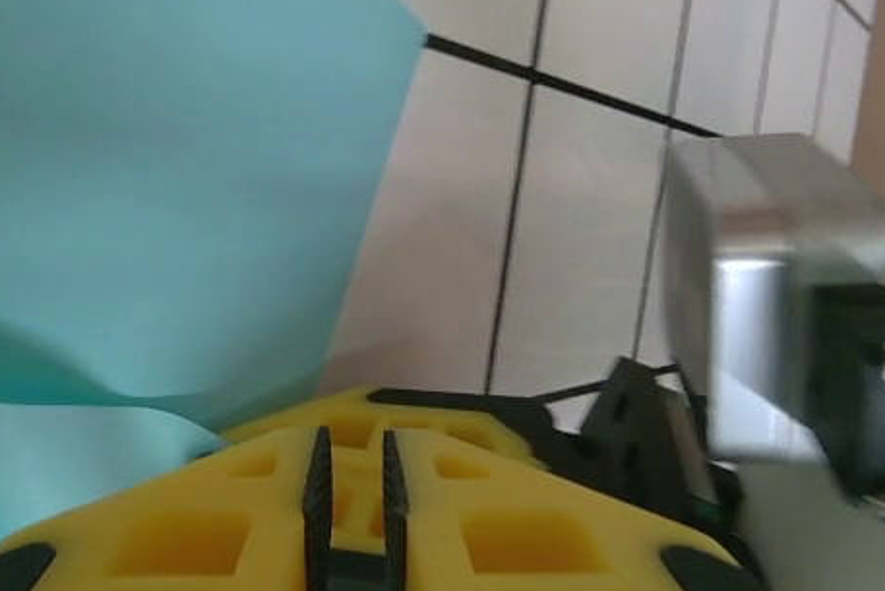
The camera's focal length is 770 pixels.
the turquoise paper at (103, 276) lateral displacement from the jaws: 4.4 centimetres left
end effector advance needed to reach the turquoise paper: 4.4 centimetres
